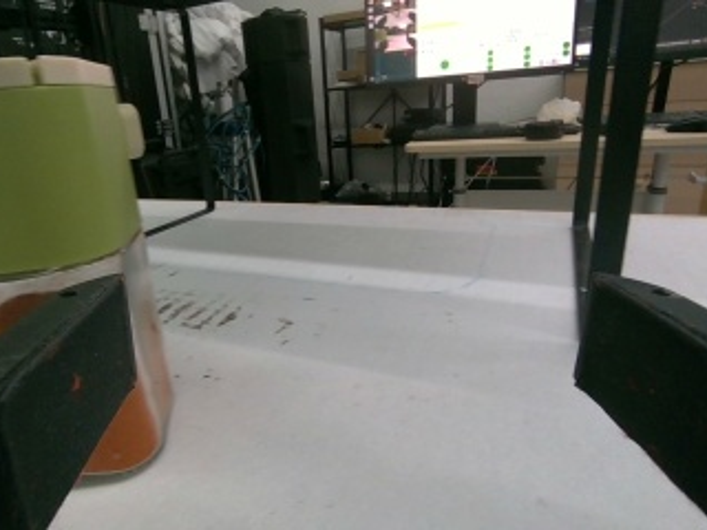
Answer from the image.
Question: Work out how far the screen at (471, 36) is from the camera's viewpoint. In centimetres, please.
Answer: 146.2 cm.

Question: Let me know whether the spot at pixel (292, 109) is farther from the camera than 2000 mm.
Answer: Yes.

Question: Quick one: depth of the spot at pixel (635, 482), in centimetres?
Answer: 14.9 cm.

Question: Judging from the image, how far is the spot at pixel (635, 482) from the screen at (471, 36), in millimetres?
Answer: 1534 mm.

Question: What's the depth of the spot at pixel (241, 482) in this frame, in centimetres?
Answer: 14.7 cm.

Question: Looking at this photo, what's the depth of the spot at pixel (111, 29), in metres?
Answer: 1.267 m.

